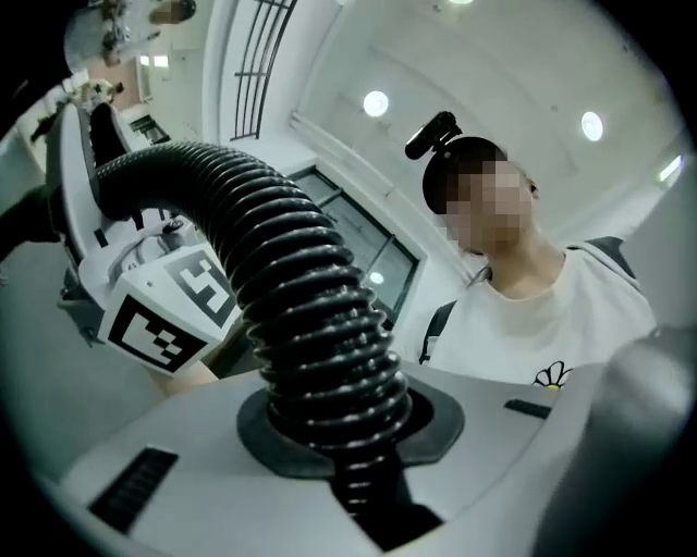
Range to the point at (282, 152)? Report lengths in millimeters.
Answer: About 2884mm from the camera.
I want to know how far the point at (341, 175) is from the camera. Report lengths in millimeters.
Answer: Maybe 3403mm.
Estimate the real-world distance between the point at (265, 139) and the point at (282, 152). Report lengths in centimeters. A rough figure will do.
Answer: Just about 60cm.
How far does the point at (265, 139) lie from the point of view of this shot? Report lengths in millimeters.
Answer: Estimated at 2806mm.
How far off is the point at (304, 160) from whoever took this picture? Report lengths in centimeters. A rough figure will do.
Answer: Approximately 309cm.
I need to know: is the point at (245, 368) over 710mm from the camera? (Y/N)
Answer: Y
